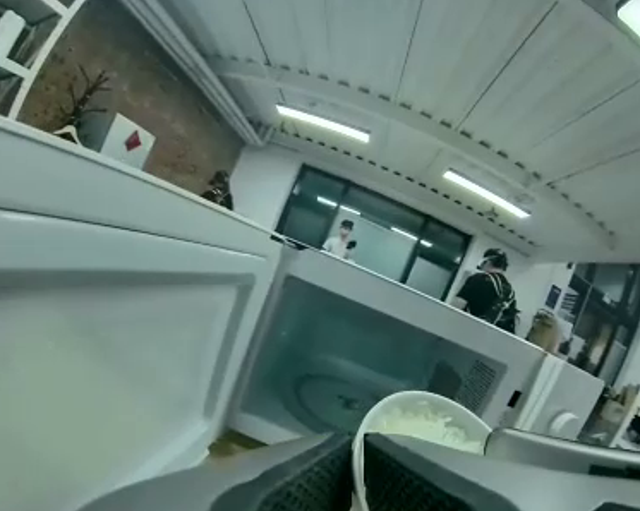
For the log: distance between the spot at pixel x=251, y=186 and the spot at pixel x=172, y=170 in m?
about 1.58 m
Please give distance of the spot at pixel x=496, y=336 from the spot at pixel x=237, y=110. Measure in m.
about 4.12 m
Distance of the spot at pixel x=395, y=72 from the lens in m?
about 2.22 m
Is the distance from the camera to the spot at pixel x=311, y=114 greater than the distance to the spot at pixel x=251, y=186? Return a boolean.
false
